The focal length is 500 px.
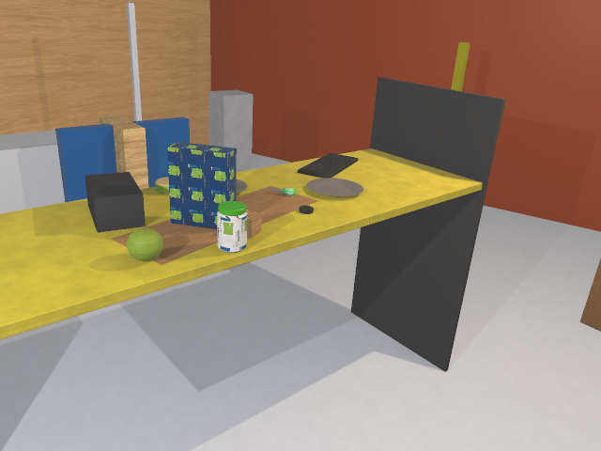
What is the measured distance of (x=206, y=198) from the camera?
134.3 cm

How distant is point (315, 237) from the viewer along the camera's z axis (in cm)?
140.0

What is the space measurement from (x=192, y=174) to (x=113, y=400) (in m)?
1.141

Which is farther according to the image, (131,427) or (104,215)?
(131,427)

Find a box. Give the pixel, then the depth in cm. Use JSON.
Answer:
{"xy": [115, 201], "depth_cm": 130.1}

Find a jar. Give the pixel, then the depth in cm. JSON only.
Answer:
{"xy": [232, 226], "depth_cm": 121.6}

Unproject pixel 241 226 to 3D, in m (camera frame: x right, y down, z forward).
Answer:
(-0.143, 0.003, 1.228)

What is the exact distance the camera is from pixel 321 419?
1951 mm

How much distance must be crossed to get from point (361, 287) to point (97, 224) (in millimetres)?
1543

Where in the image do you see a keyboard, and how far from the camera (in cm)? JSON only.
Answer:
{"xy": [328, 165], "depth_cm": 194.6}

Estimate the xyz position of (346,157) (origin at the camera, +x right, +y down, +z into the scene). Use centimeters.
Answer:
(19.1, -28.0, 207.6)

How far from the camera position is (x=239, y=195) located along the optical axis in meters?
1.629

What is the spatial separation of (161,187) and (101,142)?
1062 mm

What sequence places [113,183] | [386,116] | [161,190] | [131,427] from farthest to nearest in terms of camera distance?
[386,116] → [131,427] → [161,190] → [113,183]

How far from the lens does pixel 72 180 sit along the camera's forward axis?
242.8 cm

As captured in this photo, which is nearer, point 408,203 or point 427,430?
point 408,203

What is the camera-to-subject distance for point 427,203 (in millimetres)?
1716

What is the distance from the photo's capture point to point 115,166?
2.541 metres

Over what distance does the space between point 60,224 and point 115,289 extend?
0.407m

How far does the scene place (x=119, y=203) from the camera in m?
1.309
